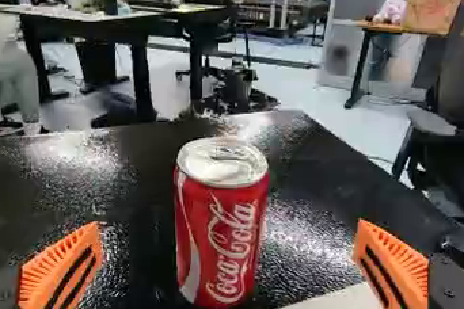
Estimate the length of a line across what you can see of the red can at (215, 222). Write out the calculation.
True size ≈ 5.4 cm
Endpoints: (175, 222), (263, 222)
Size in the image = 263 - 175 = 88 px
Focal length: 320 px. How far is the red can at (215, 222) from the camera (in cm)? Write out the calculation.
Depth = focal length × true size / size in the image = 320 × 5.4 / 88 = 19.6 cm
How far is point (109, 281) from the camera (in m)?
0.237
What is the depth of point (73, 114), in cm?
264.9
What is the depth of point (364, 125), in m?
2.647
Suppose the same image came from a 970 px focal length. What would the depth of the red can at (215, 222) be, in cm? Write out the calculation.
Depth = focal length × true size / size in the image = 970 × 5.4 / 88 = 59.5 cm
